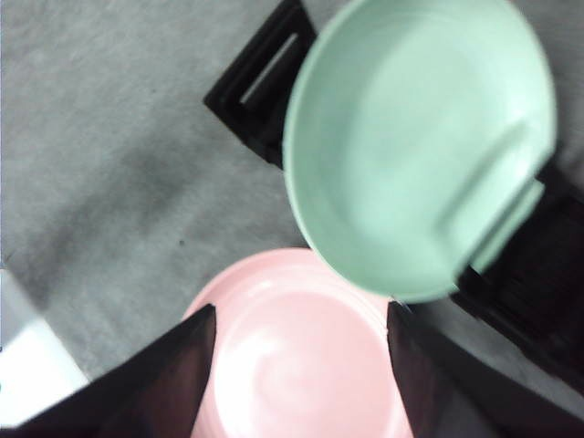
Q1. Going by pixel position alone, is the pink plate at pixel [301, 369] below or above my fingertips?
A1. Below.

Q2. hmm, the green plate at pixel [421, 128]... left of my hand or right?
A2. Right.

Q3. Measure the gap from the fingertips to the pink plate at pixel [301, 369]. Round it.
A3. 22 cm.

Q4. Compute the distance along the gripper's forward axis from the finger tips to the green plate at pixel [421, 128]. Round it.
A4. 19 cm.

